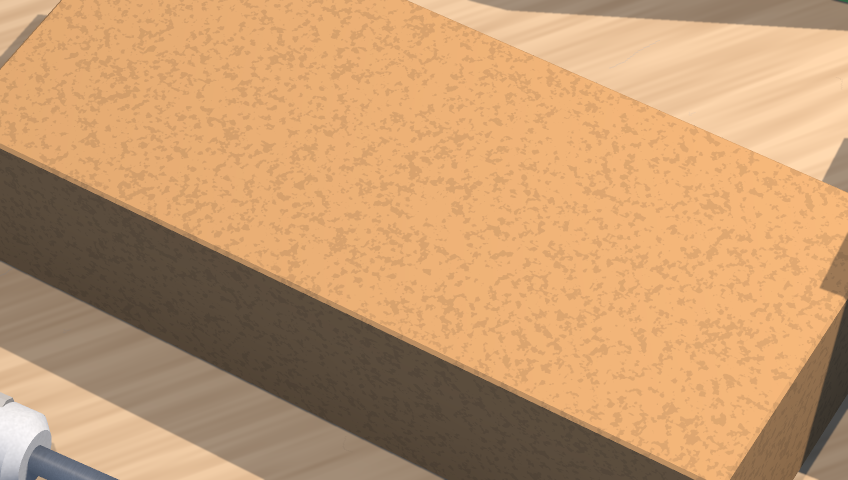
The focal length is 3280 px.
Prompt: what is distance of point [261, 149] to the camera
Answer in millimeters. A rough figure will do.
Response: 767 mm.

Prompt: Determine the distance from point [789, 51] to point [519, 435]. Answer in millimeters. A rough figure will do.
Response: 163 mm.

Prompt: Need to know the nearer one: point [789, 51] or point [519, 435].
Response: Point [519, 435].

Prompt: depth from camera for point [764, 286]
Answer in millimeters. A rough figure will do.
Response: 739 mm.

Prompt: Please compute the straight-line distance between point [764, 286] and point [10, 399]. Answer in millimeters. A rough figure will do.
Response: 176 mm.

